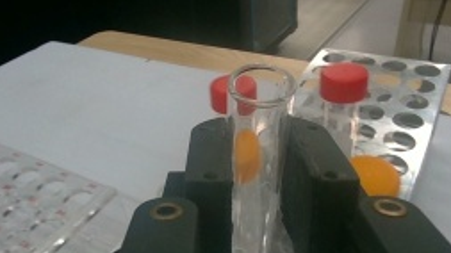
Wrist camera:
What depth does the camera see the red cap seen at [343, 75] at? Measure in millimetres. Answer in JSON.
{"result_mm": 170}
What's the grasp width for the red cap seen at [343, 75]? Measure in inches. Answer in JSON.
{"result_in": 0.7}
